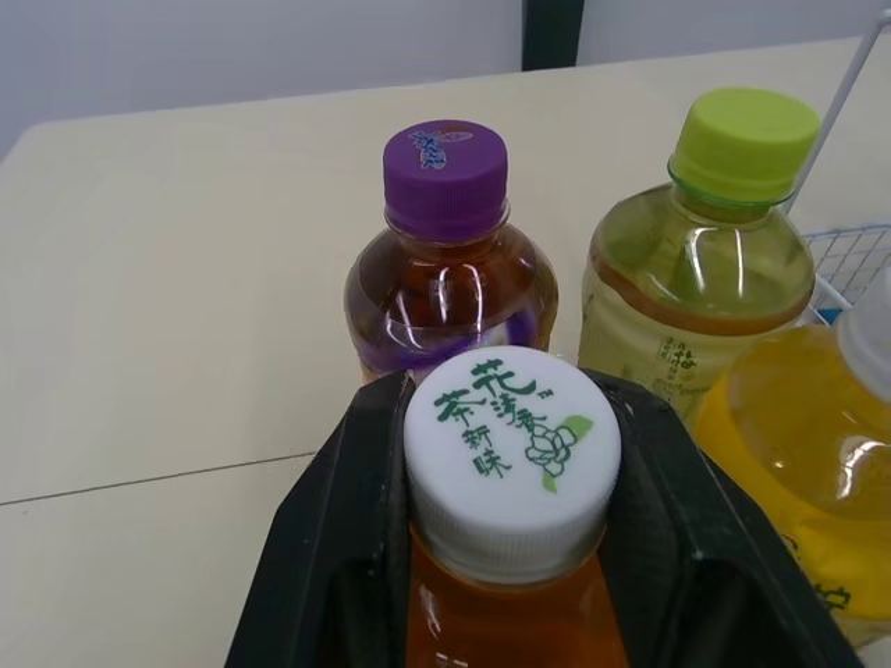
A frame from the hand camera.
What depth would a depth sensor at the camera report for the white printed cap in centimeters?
7.3
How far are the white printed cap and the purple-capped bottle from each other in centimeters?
7.2
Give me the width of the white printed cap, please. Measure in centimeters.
2.8
